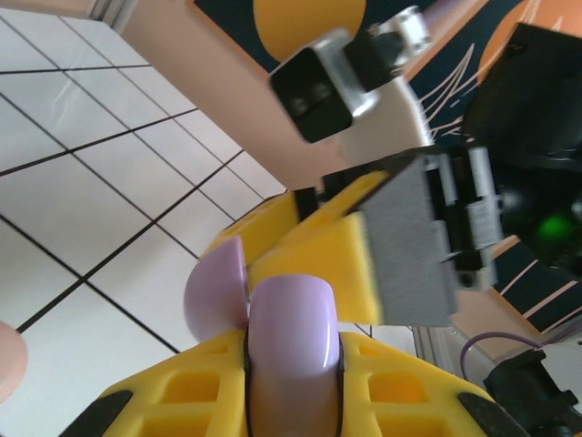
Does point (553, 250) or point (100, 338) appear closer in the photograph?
point (553, 250)

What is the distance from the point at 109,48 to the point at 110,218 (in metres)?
0.340

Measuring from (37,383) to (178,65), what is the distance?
1.866 ft

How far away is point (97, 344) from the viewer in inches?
9.27

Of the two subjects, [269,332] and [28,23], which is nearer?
[269,332]

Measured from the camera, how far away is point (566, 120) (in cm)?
16.8

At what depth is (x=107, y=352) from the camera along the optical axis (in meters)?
0.237

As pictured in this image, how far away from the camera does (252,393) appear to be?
0.233 ft

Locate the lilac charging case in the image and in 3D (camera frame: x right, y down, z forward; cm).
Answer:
(293,328), at (0.1, 2.1, 7.2)

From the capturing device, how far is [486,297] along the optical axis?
0.703 metres

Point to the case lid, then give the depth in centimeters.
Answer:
(215,289), 9.0 centimeters

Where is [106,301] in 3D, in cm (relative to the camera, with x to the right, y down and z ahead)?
(-13.3, 5.9, 26.0)

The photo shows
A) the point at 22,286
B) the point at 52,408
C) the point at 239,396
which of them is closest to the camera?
the point at 239,396

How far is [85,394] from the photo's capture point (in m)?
0.212

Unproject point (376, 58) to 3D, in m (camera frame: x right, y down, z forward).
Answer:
(0.037, -0.068, 0.151)

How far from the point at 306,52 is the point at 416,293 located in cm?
11.1

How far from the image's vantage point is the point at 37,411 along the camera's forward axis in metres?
0.192

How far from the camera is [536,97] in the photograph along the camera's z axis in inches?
6.66

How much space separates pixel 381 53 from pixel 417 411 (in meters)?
0.137
